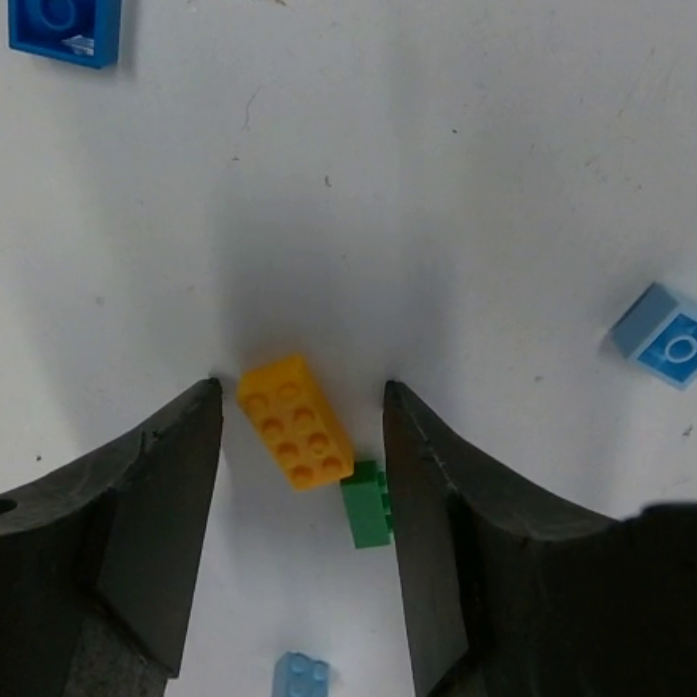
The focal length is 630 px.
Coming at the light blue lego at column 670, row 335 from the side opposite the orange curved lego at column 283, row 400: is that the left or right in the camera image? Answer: right
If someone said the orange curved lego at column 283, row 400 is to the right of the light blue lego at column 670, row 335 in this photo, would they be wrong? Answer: yes
